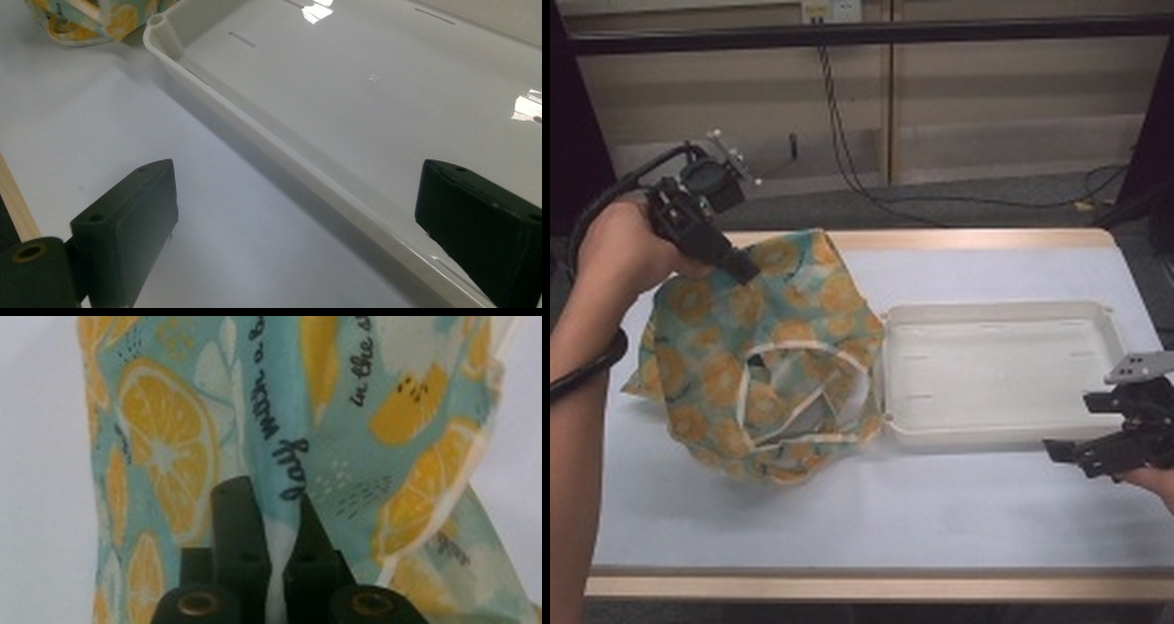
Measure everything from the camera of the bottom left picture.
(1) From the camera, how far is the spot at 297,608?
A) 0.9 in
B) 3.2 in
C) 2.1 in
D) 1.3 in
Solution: B) 3.2 in
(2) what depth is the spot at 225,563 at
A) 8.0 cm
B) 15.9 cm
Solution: A) 8.0 cm
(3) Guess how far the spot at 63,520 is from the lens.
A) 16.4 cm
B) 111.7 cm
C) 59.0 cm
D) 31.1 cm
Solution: D) 31.1 cm
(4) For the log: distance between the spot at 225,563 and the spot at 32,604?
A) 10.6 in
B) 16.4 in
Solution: A) 10.6 in
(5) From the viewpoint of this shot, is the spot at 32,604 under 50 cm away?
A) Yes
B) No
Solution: A) Yes
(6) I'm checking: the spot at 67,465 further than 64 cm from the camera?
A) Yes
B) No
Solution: B) No
